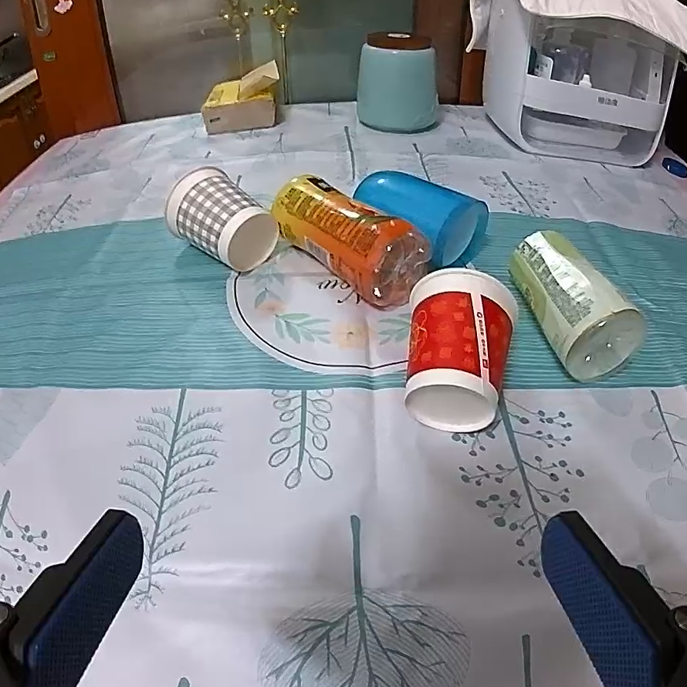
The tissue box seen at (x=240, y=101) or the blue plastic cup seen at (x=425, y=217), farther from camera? the tissue box
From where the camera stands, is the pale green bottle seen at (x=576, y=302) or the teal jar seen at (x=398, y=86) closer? the pale green bottle
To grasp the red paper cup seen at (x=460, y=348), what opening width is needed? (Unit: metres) 0.058 m
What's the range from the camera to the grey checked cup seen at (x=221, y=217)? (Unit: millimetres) 343 mm
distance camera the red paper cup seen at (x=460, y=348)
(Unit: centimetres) 24.7 cm
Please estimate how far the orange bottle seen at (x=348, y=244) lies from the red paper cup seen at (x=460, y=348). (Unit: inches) 4.8 in
